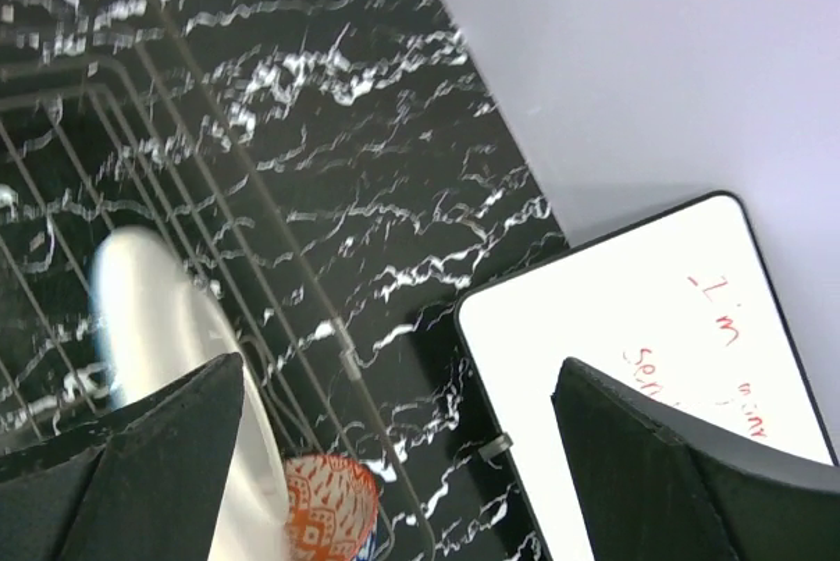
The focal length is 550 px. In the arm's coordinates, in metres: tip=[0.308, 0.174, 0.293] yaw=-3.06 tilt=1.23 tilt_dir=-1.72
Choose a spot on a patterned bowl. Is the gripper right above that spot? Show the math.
Patterned bowl: at (334, 499)
Going straight down, the gripper lands at: (171, 424)
Gap right in the picture ≈ 0.080 m
Gap up in the picture ≈ -0.047 m
Picture right, in the arm's axes = (cos(yaw), sin(yaw)) = (cos(-3.06), sin(-3.06)) = (-0.997, -0.082)
Picture up, in the arm's axes = (-sin(yaw), cos(yaw)) = (0.082, -0.997)
Move = gap right · picture right + gap up · picture up = 0.080 · (-0.997, -0.082) + (-0.047) · (0.082, -0.997) = (-0.084, 0.040) m
Target = tip + move = (0.308, 0.174) + (-0.084, 0.040) = (0.224, 0.214) m
Length of the move = √((-0.084)² + 0.040²) = 0.093 m
Lined up (within 0.02 m)? 0.093 ≥ 0.02, so no
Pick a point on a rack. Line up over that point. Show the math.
Rack: at (81, 141)
Going straight down, the gripper lands at: (171, 424)
Gap right in the picture ≈ -0.083 m
Gap up in the picture ≈ 0.195 m
Picture right, in the arm's axes = (cos(yaw), sin(yaw)) = (cos(-3.06), sin(-3.06)) = (-0.997, -0.082)
Picture up, in the arm's axes = (-sin(yaw), cos(yaw)) = (0.082, -0.997)
Move = gap right · picture right + gap up · picture up = -0.083 · (-0.997, -0.082) + 0.195 · (0.082, -0.997) = (0.099, -0.188) m
Target = tip + move = (0.308, 0.174) + (0.099, -0.188) = (0.407, -0.014) m
Length of the move = √(0.099² + (-0.188)²) = 0.212 m
Lined up before the move (within 0.02 m)? 0.212 ≥ 0.02, so no
